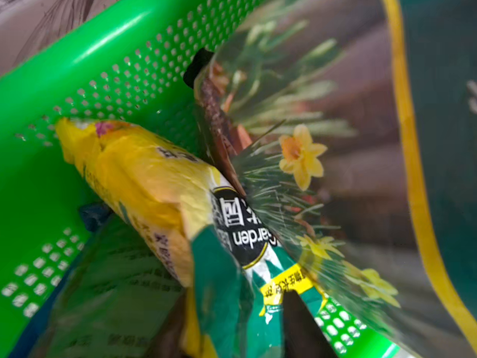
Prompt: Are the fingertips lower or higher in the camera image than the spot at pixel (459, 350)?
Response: Higher

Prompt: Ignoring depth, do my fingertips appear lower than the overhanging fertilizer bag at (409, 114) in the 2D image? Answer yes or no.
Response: Yes

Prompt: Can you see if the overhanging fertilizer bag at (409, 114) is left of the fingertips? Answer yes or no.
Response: No

